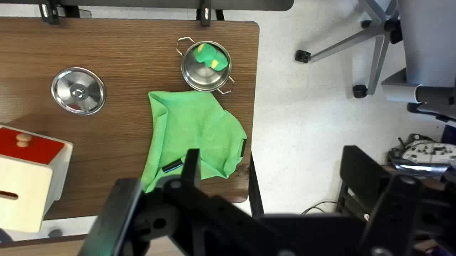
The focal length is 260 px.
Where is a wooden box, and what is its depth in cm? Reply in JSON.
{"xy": [25, 192], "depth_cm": 48.9}
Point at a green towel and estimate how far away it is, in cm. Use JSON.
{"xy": [199, 131], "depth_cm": 59.8}
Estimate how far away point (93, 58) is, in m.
0.513
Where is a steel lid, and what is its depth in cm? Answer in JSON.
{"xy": [78, 91], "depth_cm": 52.3}
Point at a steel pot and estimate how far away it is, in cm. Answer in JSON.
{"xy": [201, 76], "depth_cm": 55.2}
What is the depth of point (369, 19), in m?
1.260
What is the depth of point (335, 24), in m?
1.247
